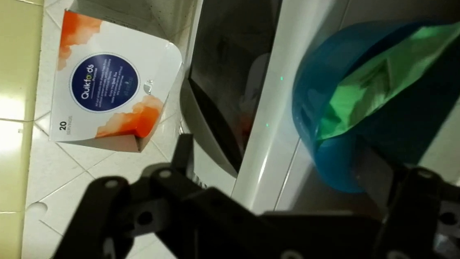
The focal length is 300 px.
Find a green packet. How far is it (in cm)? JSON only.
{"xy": [389, 73], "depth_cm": 16.1}
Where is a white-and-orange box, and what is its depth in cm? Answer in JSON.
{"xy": [118, 62], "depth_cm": 30.0}
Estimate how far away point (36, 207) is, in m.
0.47
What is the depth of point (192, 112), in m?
0.35
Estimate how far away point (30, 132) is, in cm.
41.5
